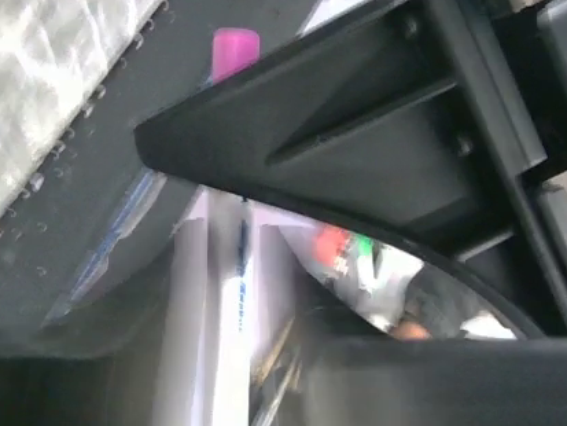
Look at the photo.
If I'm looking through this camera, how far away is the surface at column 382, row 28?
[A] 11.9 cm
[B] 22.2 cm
A
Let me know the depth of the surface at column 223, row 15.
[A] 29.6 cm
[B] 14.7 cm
A
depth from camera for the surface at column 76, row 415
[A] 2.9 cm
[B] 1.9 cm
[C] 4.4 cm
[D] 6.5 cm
D
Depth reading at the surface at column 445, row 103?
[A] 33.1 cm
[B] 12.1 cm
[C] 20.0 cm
B
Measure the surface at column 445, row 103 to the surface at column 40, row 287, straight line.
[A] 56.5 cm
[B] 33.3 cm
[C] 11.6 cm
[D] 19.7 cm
D
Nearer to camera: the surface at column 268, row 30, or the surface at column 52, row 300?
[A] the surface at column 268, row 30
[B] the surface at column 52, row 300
B
